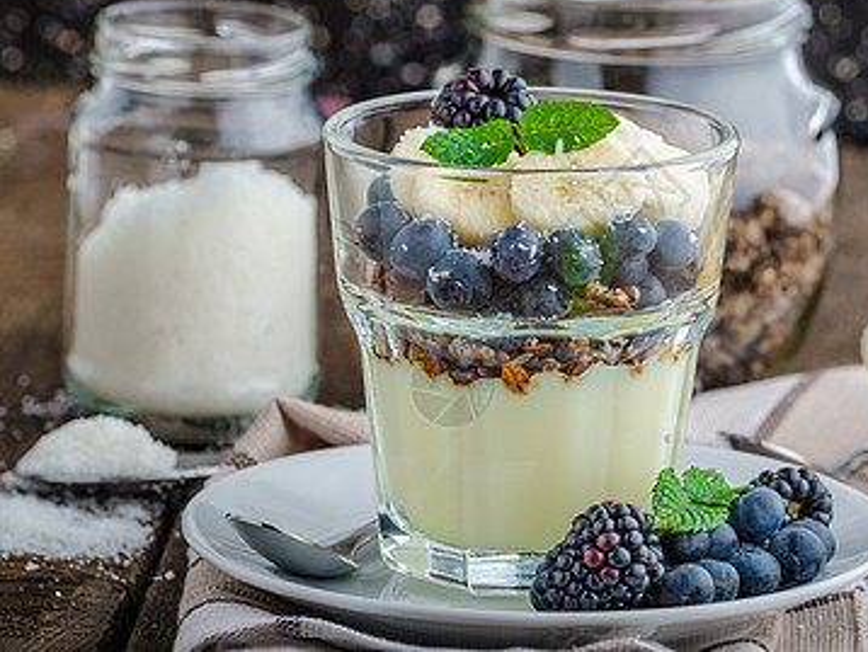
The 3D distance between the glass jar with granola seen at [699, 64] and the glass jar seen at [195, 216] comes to 14cm.
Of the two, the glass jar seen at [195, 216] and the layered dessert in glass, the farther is the glass jar.
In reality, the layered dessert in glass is 8cm wide.
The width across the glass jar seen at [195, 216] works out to 7cm.
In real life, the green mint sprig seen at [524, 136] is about 4cm long.
